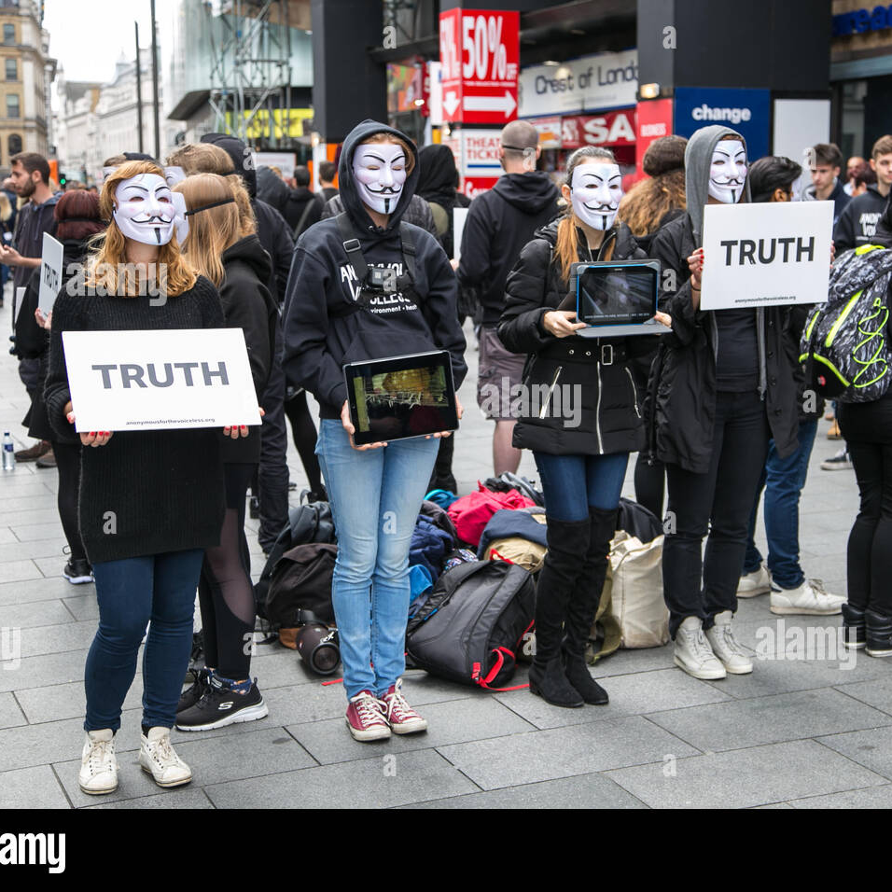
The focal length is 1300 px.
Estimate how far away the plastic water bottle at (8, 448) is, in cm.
937.5
